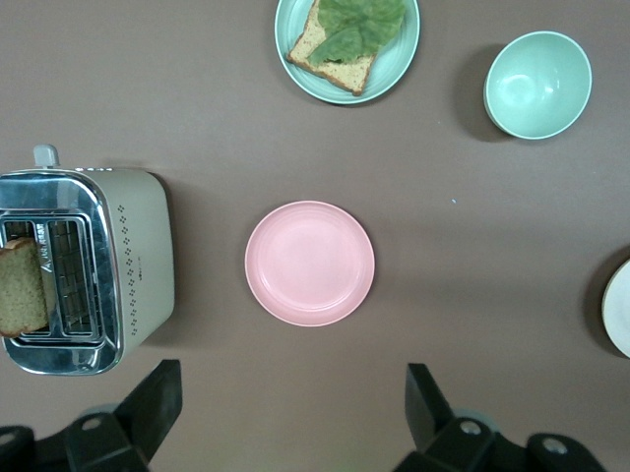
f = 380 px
### Tell me the distance between the camera and the pink plate at pixel x=310, y=262.
a) 52 in
b) 24 in
b) 24 in

### What depth does the camera see point x=519, y=278 at?
a) 12 in
b) 46 in
c) 23 in
c) 23 in

### which one closer to camera, point x=357, y=127 or point x=82, y=410?
a) point x=82, y=410
b) point x=357, y=127
b) point x=357, y=127

### I need the actual distance from the pink plate at pixel x=310, y=262 to point x=519, y=278, not the on-screen one.
a) 13 in
b) 19 in
a) 13 in

### In this picture, how far from the camera is point x=602, y=422?
a) 12 in
b) 107 in
c) 24 in
d) 51 in
c) 24 in

